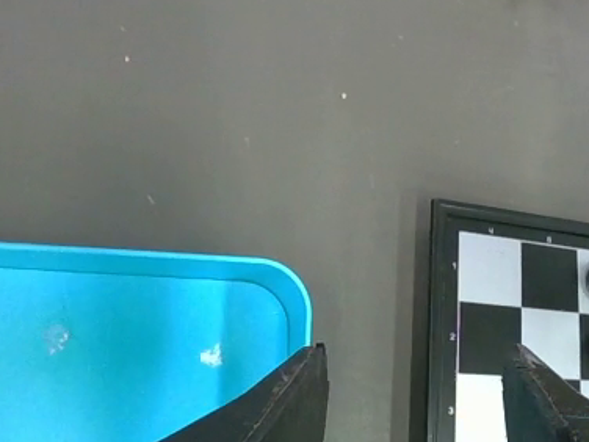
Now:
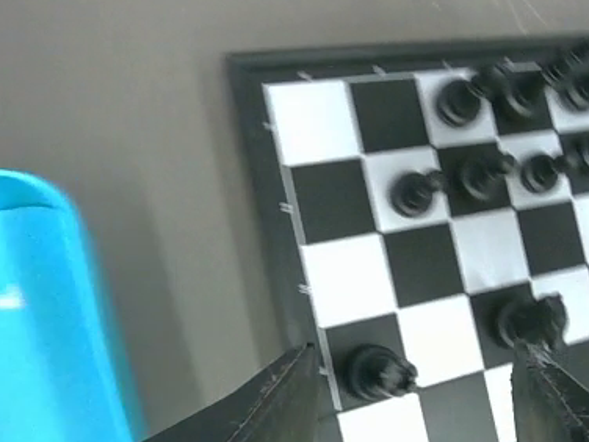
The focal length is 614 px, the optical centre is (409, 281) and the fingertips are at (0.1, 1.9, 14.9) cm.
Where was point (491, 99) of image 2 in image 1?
out of view
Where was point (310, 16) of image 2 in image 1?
[498, 180]
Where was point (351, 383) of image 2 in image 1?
out of view
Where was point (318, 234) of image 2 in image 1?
[472, 366]
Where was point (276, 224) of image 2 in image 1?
[443, 349]
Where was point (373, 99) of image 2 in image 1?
[538, 261]
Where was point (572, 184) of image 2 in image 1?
out of view
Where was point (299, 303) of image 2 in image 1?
[445, 421]
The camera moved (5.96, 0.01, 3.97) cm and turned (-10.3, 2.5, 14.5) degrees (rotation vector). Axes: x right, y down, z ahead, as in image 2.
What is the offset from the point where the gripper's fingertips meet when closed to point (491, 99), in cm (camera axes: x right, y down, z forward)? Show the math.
Match in image 1: out of view, so can't triangulate
Depth by eye ≈ 30.2 cm
Right of the camera = (x − centre x) × depth ÷ focal length = (491 − 409) × 30.2 ÷ 614 = 4.0 cm
Down from the camera = (y − centre y) × depth ÷ focal length = (99 − 281) × 30.2 ÷ 614 = -9.0 cm
Offset = (right, down, depth) − fingertips = (4.0, -9.0, 30.2) − (0.1, 1.9, 14.9) = (3.9, -10.9, 15.3) cm
Between the fingers? no
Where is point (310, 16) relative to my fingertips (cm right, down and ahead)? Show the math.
Match in image 1: (498, 180)
Lens distortion: small
Without the rotation = (498, 180) rotated by (10.3, -2.5, -14.5) degrees = (431, 47)
Shift in x = 431 − 310 = 121 px
Pixels from centre = 431 − 409 = 22 px
Depth = (focal length × move right − pixels from centre × move ahead) ÷ shift = (614 × 5.96 − 22 × 3.97) ÷ 121 = (3659.44 − 87.34) ÷ 121 = 3572.1 ÷ 121 = 29.5 cm
Right of the camera = (x − centre x) × depth ÷ focal length = (310 − 409) × 29.5 ÷ 614 = -4.8 cm
Down from the camera = (y − centre y) × depth ÷ focal length = (16 − 281) × 29.5 ÷ 614 = -12.7 cm
Offset = (right, down, depth) − fingertips = (-4.8, -12.7, 29.5) − (0.1, 1.9, 14.9) = (-4.9, -14.6, 14.6) cm
Between the fingers? no
